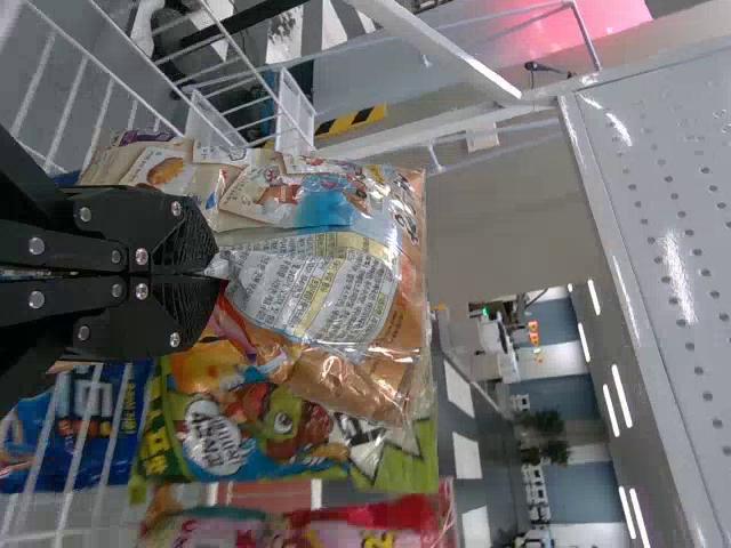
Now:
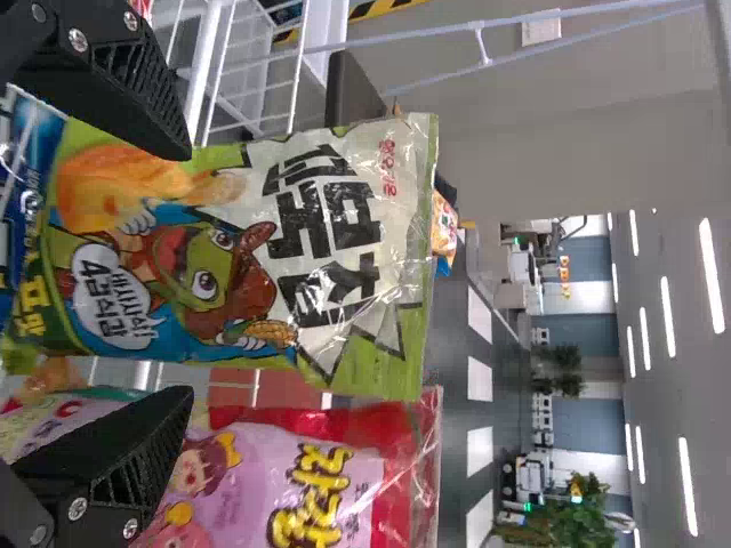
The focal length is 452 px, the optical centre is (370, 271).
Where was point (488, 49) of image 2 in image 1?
[439, 159]
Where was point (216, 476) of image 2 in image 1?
out of view
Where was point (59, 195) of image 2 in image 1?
[174, 368]
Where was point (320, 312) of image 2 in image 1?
[363, 433]
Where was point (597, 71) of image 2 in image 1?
[534, 171]
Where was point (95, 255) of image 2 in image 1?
[202, 408]
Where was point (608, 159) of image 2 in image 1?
[555, 241]
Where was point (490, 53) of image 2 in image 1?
[441, 162]
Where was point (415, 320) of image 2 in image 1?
[427, 430]
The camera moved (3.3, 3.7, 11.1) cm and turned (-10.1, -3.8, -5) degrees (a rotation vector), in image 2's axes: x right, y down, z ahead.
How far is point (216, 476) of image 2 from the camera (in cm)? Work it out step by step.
Same point in image 1: out of view, so can't triangulate
Depth: about 18.5 cm
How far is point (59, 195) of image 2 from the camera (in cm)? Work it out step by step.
Same point in image 1: (174, 368)
Lens distortion: small
With the camera's turn undone = (174, 368) rotated by (10.1, 3.8, 5) degrees = (208, 270)
Disparity in x = 208 - 59 = 149 px
Pixels from centre = 208 - 370 = -162 px
Depth = (focal length * move right - pixels from centre * move ahead) / disparity = (452 * 3.3 - (-162) * 11.1) / 149 = (1491.6 - (-1798.2)) / 149 = 3289.8 / 149 = 22.1 cm
